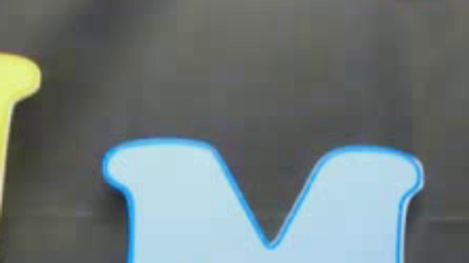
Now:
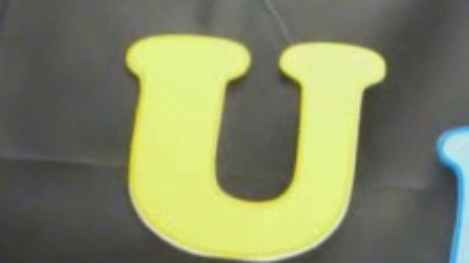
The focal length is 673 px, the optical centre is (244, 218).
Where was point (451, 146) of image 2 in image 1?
[118, 163]
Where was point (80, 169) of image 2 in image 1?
out of view
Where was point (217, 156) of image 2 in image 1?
out of view
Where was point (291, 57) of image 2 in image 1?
out of view
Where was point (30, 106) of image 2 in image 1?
out of view
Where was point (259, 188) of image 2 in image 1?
out of view
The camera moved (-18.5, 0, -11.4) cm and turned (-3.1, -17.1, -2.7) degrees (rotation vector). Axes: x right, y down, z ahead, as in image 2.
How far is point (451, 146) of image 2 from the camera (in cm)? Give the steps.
Same point in image 1: (118, 163)
Lens distortion: too large to triangulate
Depth ≈ 83.9 cm
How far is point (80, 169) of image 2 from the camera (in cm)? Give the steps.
Same point in image 1: out of view, so can't triangulate
Depth ≈ 89.1 cm
